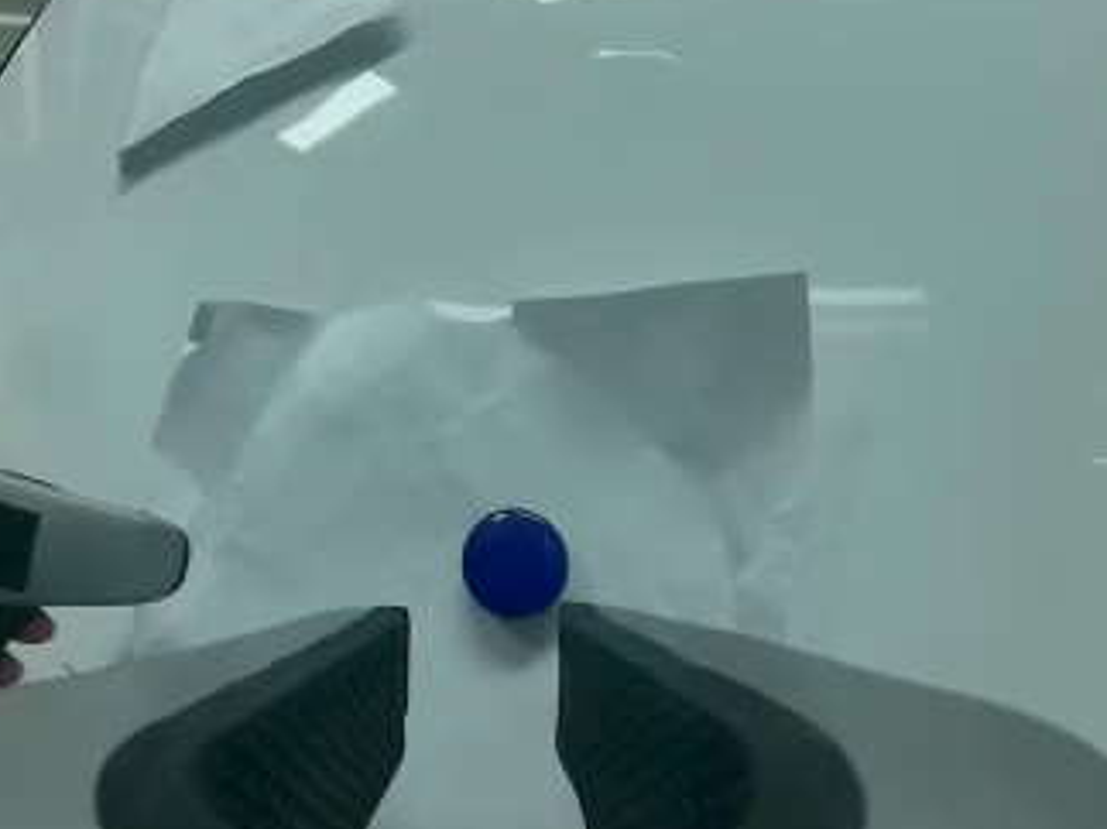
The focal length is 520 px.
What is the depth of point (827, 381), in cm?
12.6
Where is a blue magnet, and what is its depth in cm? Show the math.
Pixel: (515, 556)
Endpoints: (515, 508), (515, 618)
Size in pixels = 618 - 508 = 110 px
True size ≈ 3.0 cm
Depth = focal length · true size / size in pixels = 520 · 3.0 / 110 = 14.2 cm
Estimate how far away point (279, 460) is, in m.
0.171
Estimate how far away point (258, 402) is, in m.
0.181
